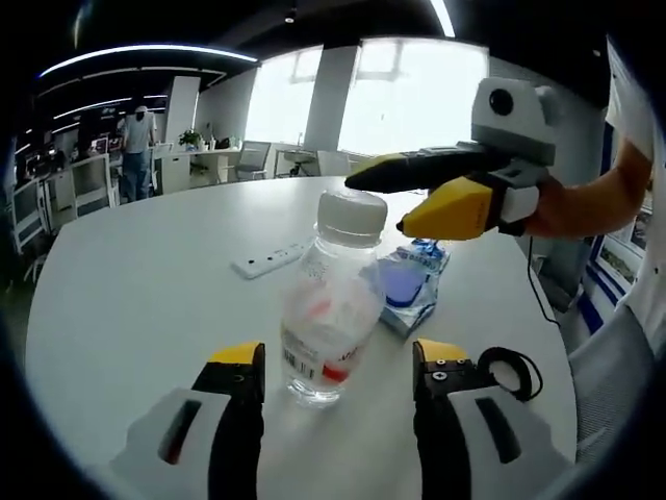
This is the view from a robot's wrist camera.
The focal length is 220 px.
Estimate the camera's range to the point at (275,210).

Roughly 0.57 m from the viewpoint.

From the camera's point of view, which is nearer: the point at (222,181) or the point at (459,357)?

Looks like the point at (459,357).

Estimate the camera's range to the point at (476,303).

0.34 m from the camera.

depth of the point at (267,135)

The camera is 3.40 m from the point at (267,135).

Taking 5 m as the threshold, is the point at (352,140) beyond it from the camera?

nope

